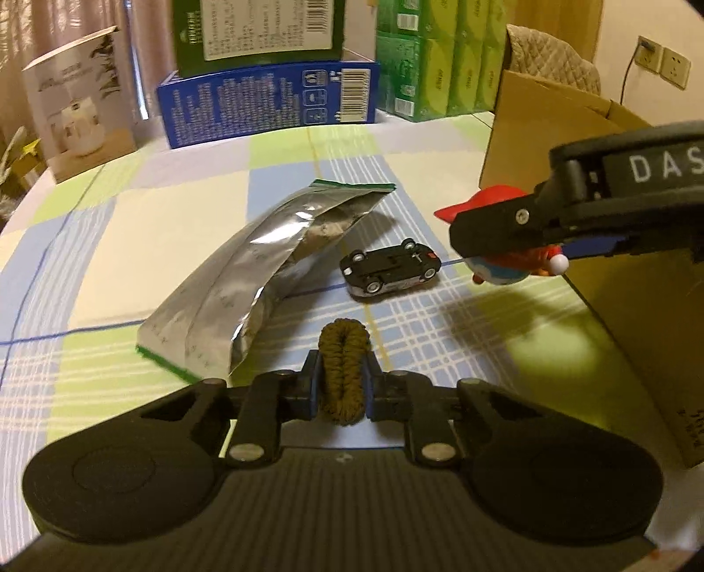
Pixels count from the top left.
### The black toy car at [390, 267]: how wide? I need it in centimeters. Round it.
roughly 3 cm

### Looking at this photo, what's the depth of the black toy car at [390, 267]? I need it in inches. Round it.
roughly 8 in

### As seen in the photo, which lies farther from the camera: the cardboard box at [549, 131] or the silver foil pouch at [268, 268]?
the cardboard box

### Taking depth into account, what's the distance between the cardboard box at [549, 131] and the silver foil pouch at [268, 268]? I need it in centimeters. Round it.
roughly 23 cm

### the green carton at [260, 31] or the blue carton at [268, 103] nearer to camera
the green carton

